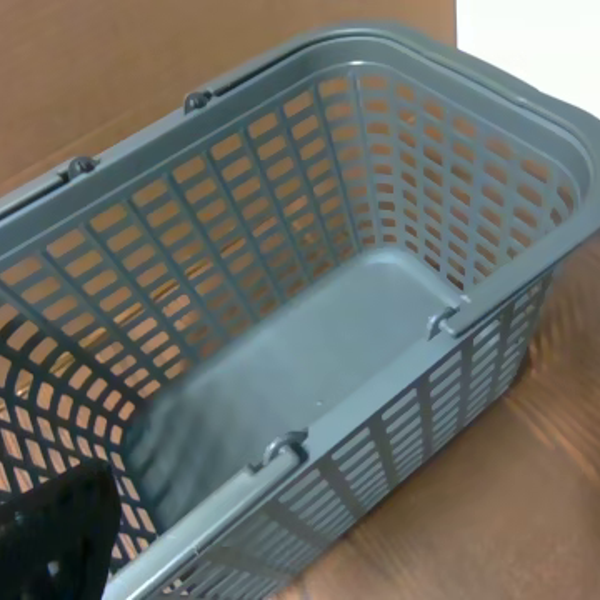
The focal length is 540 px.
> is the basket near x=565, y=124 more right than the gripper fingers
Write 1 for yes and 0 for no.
1
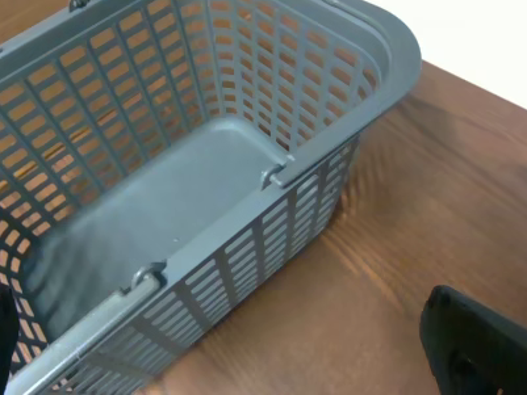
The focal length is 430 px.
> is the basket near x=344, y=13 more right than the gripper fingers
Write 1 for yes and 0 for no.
1
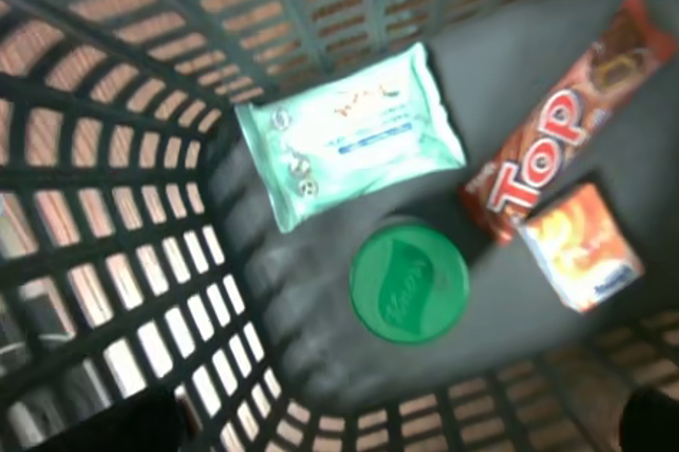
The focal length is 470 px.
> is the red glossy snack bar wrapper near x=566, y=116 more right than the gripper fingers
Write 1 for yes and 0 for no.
1
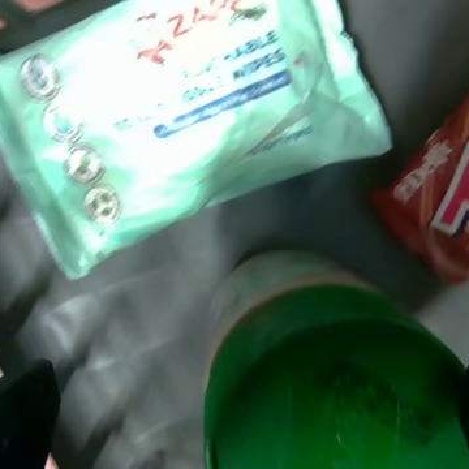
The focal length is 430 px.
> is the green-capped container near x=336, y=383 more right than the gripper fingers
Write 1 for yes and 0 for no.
1
